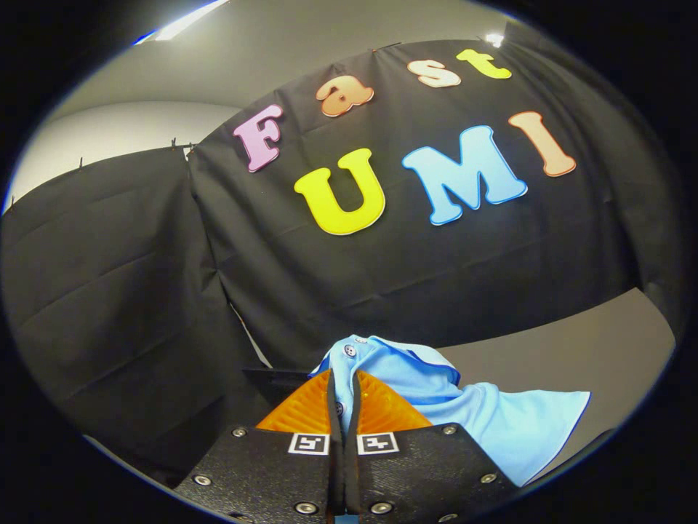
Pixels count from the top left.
**Can you tell how far the point at (374, 126) is from the camera?**
Approximately 78.0 centimeters.

**Could you tell me how far apart the point at (279, 188) and the point at (258, 218) really are?**
Approximately 17.2 centimeters.

**how far away is the point at (472, 185) from the point at (194, 242)**
Approximately 115.7 centimeters.

**Tell me which of the point at (472, 185) and the point at (258, 218) is more distant from the lens.**
The point at (258, 218).

